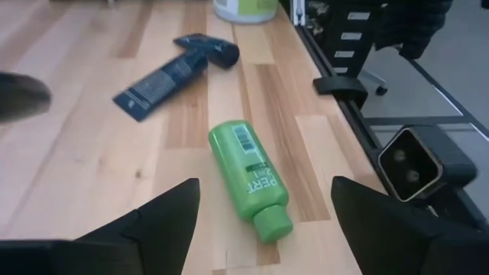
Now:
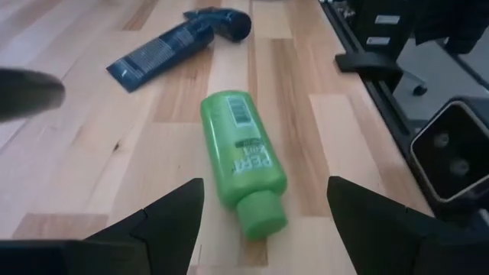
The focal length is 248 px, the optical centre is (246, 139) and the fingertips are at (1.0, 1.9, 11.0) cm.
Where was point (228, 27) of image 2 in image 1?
[221, 57]
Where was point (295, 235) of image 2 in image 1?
[298, 238]
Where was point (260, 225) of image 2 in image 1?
[273, 233]
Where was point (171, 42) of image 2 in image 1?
[171, 73]
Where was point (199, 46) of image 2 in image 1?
[195, 75]
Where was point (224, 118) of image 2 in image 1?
[233, 146]
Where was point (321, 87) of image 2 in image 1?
[304, 109]
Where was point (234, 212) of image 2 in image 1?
[251, 225]
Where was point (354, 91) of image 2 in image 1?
[331, 111]
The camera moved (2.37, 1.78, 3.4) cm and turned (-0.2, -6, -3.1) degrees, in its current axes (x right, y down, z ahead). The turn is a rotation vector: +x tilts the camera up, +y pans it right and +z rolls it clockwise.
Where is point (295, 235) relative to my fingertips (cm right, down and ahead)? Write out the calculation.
Match in image 1: (298, 238)
Lens distortion: small
With the camera's turn undone = (298, 238) rotated by (0.2, 6, 3.1) degrees = (320, 243)
Shift in x = 320 - 295 = 25 px
Pixels from centre = 320 - 246 = 74 px
Depth = (focal length · move right - pixels from centre · move ahead) / shift = (248 · 2.37 - 74 · 3.4) / 25 = (587.76 - 251.6) / 25 = 336.16 / 25 = 13.4 cm
Right of the camera = (x - centre x) · depth / focal length = (295 - 246) · 13.4 / 248 = 2.6 cm
Down from the camera = (y - centre y) · depth / focal length = (235 - 139) · 13.4 / 248 = 5.2 cm
From the fingertips = (right, down, depth) - fingertips = (2.6, 5.2, 13.4) - (1.0, 1.9, 11.0) = (1.6, 3.3, 2.4) cm
If I closed now, would that point be between the fingertips? no
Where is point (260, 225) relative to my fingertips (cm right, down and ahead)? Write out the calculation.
Match in image 1: (273, 233)
Lens distortion: small
With the camera's turn undone = (273, 233) rotated by (0.2, 6, 3.1) degrees = (294, 236)
Shift in x = 294 - 260 = 34 px
Pixels from centre = 294 - 246 = 48 px
Depth = (focal length · move right - pixels from centre · move ahead) / shift = (248 · 2.37 - 48 · 3.4) / 34 = (587.76 - 163.2) / 34 = 424.56 / 34 = 12.5 cm
Right of the camera = (x - centre x) · depth / focal length = (260 - 246) · 12.5 / 248 = 0.7 cm
Down from the camera = (y - centre y) · depth / focal length = (225 - 139) · 12.5 / 248 = 4.3 cm
From the fingertips = (right, down, depth) - fingertips = (0.7, 4.3, 12.5) - (1.0, 1.9, 11.0) = (-0.3, 2.4, 1.5) cm
If I closed now, would that point be between the fingertips? no
